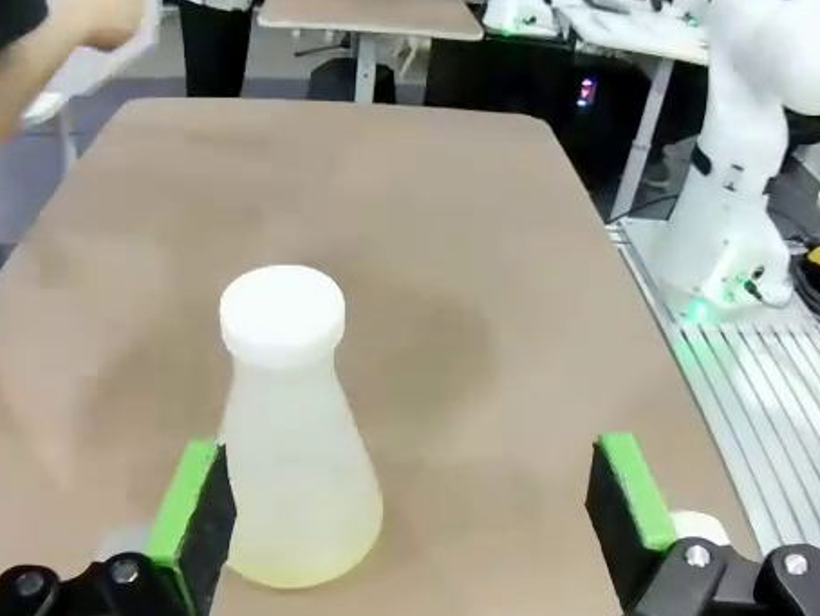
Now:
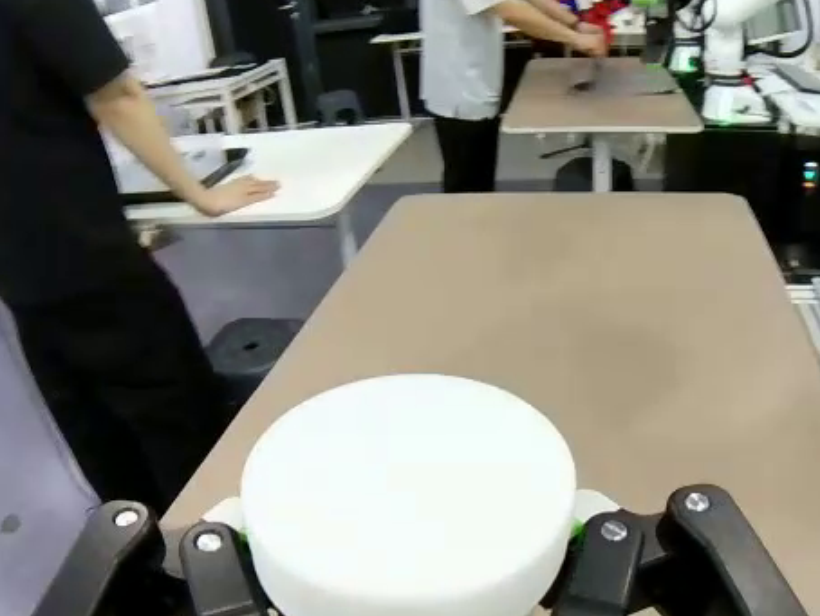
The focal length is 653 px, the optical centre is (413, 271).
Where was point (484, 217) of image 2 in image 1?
[234, 128]
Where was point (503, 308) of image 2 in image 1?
[252, 261]
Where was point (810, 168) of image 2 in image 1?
[586, 87]
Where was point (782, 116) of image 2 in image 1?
[571, 31]
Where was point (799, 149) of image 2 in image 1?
[575, 65]
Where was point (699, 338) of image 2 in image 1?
[517, 310]
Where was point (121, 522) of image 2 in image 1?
on the gripper
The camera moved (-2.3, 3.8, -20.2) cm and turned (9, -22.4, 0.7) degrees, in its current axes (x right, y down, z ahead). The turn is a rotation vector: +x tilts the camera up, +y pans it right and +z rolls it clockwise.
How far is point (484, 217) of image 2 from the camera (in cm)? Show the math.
Match in image 1: (234, 128)
Lens distortion: too large to triangulate
Depth by eye ~ 102.3 cm
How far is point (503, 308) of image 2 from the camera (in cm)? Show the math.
Match in image 1: (252, 261)
Lens distortion: small
Corrected for the turn = (252, 261) rotated by (-9, 22.4, -0.7) degrees = (512, 365)
Shift in y = 365 - 308 = 57 px
Pixels from centre = 365 - 271 = 94 px
Depth = (focal length * move down - pixels from centre * move ahead) / shift = (653 * 3.8 - 94 * (-20.2)) / 57 = (2481.4 - (-1898.8)) / 57 = 4380.2 / 57 = 76.8 cm
